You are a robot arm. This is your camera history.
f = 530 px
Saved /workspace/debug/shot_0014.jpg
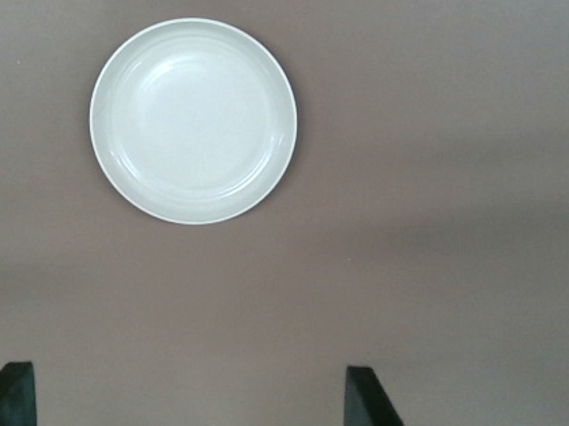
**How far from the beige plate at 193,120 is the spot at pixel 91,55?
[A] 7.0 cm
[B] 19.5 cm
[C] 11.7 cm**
C

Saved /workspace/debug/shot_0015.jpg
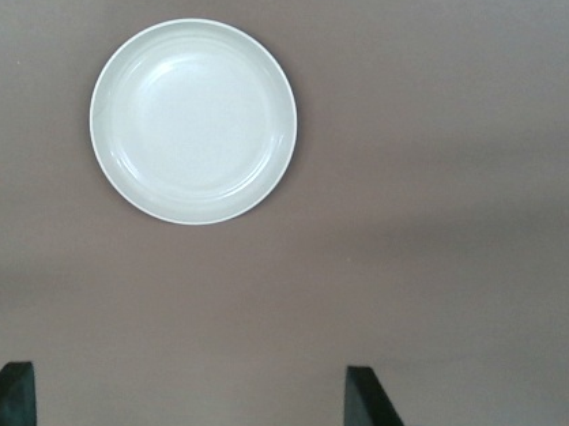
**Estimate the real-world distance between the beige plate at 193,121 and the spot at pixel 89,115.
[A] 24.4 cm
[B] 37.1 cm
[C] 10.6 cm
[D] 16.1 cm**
C

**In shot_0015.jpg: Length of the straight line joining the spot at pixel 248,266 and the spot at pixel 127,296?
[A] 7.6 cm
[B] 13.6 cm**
B

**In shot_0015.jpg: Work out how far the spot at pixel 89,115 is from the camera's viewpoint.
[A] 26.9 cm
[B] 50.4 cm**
B

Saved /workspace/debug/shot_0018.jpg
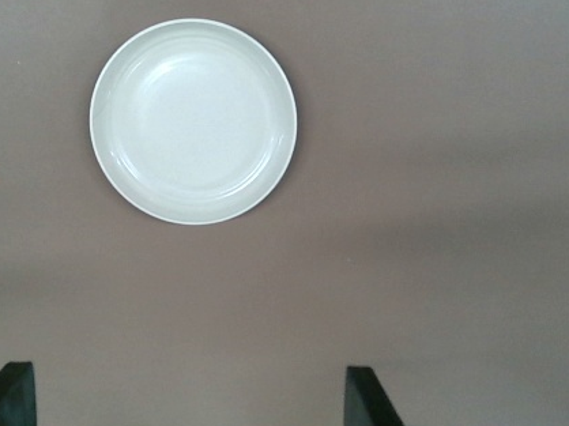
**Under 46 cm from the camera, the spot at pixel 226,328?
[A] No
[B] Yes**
A

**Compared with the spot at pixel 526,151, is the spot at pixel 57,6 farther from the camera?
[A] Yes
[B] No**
B

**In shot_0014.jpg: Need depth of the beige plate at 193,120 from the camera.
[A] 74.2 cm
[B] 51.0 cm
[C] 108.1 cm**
B

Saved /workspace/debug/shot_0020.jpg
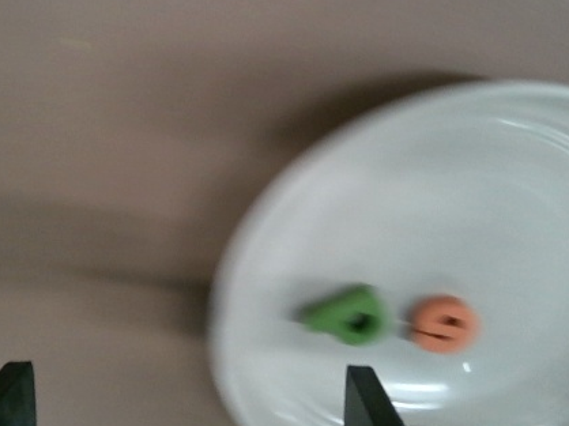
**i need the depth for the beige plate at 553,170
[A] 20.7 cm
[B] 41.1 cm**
A

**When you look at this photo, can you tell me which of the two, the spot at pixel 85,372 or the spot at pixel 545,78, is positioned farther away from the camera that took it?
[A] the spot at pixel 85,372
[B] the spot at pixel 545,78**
A

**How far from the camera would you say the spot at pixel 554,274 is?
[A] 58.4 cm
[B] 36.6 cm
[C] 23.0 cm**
C

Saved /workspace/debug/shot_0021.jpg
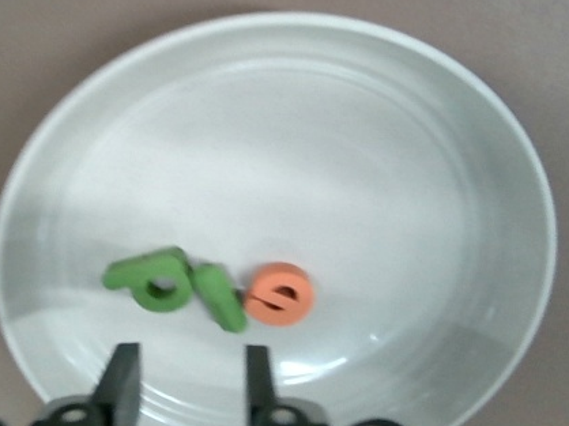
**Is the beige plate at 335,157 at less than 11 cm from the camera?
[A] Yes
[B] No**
B

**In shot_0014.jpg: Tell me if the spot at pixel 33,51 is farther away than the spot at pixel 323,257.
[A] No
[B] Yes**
A

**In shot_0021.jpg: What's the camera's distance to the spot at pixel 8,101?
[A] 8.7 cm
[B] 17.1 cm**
B

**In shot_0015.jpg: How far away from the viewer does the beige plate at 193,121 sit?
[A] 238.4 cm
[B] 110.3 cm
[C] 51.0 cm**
C

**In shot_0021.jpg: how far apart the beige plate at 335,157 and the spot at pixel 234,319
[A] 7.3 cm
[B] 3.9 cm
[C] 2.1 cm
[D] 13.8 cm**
A

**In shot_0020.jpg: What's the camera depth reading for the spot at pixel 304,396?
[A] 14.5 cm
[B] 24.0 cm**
B

